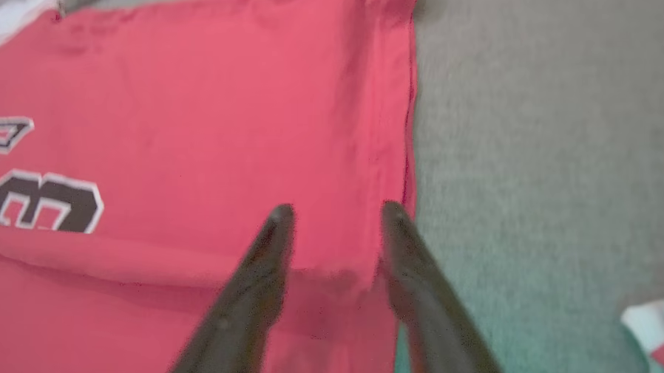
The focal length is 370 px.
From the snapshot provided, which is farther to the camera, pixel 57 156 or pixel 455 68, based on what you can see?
pixel 57 156

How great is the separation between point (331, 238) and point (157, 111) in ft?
0.394

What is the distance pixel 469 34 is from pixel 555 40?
3.8 cm

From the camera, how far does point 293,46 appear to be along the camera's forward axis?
182 mm

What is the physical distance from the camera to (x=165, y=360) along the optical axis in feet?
0.435

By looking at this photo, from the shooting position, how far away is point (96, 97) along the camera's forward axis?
206 millimetres

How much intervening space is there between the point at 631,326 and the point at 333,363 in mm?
90

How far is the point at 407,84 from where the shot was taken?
15.9cm

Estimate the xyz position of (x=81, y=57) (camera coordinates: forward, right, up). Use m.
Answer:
(0.229, -0.160, 0.082)

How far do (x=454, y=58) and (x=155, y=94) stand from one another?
154 mm

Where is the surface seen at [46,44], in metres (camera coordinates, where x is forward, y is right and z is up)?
(0.241, -0.194, 0.096)

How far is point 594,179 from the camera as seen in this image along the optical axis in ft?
0.431

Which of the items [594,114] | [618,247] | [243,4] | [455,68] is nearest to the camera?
[618,247]

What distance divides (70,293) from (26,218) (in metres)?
0.054

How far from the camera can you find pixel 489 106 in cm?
15.3

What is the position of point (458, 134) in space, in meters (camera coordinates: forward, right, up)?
(0.150, 0.052, 0.021)

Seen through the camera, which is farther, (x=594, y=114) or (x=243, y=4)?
(x=243, y=4)

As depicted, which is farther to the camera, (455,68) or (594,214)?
(455,68)

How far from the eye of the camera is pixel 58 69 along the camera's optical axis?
9.00 inches

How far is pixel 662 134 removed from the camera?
134 mm

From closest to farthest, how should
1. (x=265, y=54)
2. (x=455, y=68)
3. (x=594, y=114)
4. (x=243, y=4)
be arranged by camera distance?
1. (x=594, y=114)
2. (x=455, y=68)
3. (x=265, y=54)
4. (x=243, y=4)

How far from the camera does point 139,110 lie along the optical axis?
0.632 ft

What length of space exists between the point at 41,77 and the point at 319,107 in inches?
7.70
